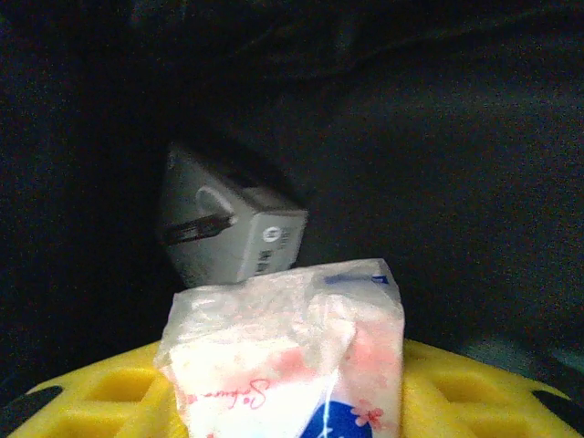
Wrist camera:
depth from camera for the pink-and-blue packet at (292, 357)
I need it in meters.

0.065

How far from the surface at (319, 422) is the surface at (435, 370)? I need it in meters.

0.026

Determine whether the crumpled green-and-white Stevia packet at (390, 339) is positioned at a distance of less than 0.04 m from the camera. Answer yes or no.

not in view

